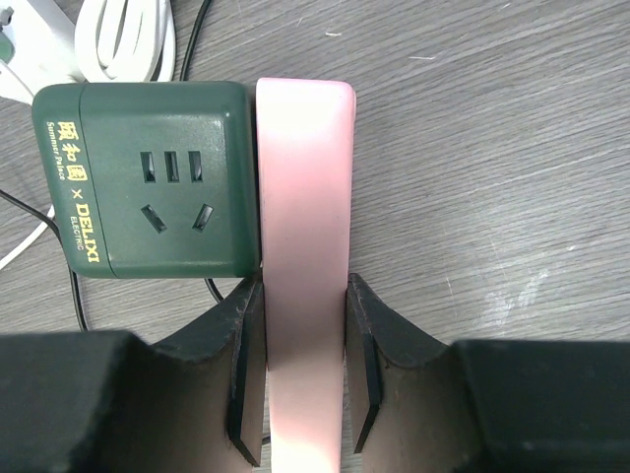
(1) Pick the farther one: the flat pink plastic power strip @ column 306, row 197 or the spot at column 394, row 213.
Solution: the spot at column 394, row 213
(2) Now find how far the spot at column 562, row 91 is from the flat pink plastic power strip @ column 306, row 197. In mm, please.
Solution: 148 millimeters
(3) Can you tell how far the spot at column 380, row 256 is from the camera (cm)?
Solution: 20.3 centimeters
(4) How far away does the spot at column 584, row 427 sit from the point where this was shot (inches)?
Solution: 1.2 inches
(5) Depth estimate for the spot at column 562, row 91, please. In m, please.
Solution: 0.180 meters
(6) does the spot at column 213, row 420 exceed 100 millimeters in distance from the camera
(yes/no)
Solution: no
